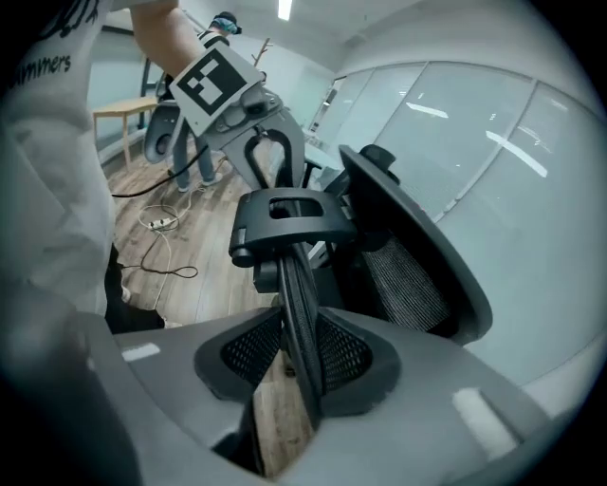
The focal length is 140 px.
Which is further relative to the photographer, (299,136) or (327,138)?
(327,138)

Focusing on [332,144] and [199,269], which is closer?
[199,269]

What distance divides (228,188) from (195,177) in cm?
42.2

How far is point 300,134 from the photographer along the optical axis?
0.161m

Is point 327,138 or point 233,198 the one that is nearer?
point 233,198

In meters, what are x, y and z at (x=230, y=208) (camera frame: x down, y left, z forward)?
(-0.325, 0.722, 1.329)

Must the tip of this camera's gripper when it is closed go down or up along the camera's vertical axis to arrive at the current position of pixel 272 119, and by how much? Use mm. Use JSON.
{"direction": "up", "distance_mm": 206}

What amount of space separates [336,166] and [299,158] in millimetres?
1548

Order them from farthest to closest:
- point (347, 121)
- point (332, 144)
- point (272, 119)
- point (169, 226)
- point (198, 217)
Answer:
point (332, 144)
point (347, 121)
point (198, 217)
point (169, 226)
point (272, 119)

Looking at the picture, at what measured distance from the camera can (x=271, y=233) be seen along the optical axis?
0.107m

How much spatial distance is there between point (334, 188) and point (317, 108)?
11.274 feet

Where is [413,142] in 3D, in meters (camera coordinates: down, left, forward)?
(-0.799, -0.893, 0.864)

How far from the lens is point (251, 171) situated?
0.176 m

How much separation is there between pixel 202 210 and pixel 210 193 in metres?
0.277

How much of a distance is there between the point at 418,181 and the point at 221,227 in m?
1.611

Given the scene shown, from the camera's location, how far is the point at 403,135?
939mm

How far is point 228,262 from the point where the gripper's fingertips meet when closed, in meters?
1.063

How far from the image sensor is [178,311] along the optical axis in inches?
25.79

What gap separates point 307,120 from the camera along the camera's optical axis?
3137 millimetres

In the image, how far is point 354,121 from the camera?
1599 mm

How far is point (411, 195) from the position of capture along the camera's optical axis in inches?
34.73

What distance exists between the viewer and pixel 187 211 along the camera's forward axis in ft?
3.508

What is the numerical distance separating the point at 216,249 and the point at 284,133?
1099mm

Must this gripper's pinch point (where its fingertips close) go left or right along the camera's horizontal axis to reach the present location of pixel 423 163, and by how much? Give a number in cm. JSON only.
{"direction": "right", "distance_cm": 88.4}

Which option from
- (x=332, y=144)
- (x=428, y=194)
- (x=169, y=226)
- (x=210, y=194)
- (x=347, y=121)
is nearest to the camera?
(x=428, y=194)

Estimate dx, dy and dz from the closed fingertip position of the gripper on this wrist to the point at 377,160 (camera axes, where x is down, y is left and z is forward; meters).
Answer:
(-0.624, -0.532, 0.776)

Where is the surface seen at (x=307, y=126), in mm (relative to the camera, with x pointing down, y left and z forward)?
(-3060, -119, 3257)
